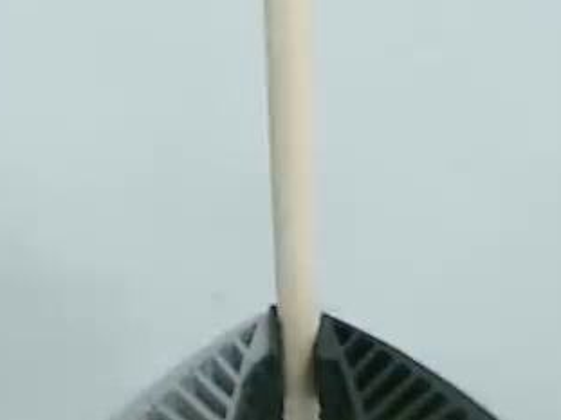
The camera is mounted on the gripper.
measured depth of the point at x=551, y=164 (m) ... 0.540
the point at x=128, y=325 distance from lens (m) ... 0.465
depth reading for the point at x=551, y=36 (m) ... 0.479
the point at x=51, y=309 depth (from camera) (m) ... 0.439
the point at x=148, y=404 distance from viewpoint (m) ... 0.104
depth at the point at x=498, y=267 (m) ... 0.575
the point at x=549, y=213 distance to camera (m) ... 0.566
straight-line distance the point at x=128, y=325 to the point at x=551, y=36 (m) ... 0.299
